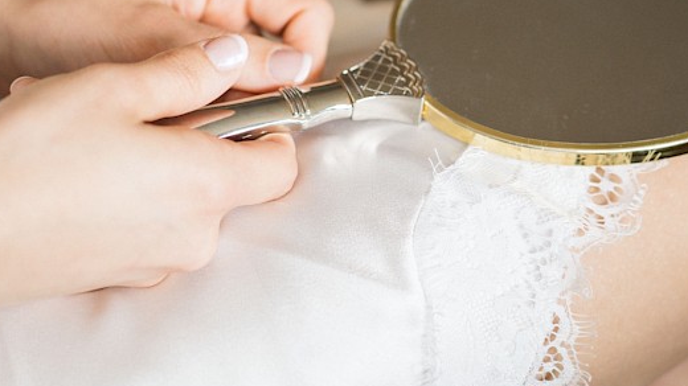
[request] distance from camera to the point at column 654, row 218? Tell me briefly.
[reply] It's about 48.3 centimetres away.
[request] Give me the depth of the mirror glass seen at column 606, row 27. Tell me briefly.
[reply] I'd estimate 52.7 centimetres.
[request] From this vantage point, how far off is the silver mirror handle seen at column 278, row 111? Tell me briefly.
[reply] Approximately 46.9 centimetres.
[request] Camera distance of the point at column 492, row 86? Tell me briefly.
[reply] Looks like 50.6 centimetres.
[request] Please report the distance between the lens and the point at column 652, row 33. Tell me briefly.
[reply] Maybe 52.3 centimetres.
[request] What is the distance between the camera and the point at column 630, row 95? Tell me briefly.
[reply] It's about 49.9 centimetres away.
